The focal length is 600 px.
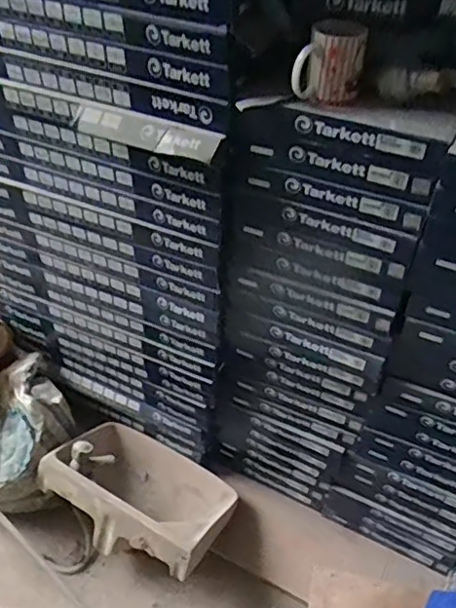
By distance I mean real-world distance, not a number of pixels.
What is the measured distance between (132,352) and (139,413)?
9.47 inches

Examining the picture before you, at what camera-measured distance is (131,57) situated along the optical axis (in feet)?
3.213

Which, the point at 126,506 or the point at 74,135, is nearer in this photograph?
the point at 74,135

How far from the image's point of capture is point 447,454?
1.175 metres

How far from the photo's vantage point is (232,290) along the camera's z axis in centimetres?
114.7

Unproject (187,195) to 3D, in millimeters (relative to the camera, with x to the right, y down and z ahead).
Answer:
(-71, -188, 1063)

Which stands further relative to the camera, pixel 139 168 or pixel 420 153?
pixel 139 168

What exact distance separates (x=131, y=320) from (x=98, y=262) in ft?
0.484

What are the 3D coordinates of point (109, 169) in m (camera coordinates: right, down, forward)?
(-0.218, -0.245, 1.116)

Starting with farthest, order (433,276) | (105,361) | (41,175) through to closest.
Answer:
(105,361) → (41,175) → (433,276)

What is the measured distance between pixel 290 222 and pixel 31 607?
3.472 ft

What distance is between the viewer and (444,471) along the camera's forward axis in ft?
3.957

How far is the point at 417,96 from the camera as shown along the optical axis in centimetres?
90.9

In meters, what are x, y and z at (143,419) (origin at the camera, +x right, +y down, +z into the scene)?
(-0.225, 0.308, 1.561)

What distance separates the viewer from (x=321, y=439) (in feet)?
4.352

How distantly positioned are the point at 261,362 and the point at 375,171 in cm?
49.3

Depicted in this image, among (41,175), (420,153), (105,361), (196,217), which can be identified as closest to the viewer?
(420,153)

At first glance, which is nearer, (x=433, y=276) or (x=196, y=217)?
(x=433, y=276)

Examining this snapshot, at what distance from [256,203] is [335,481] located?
2.388 feet

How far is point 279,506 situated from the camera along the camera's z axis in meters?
1.520

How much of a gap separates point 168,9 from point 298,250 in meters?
0.422

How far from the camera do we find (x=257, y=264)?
1103 millimetres

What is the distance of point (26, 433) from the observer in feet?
4.536
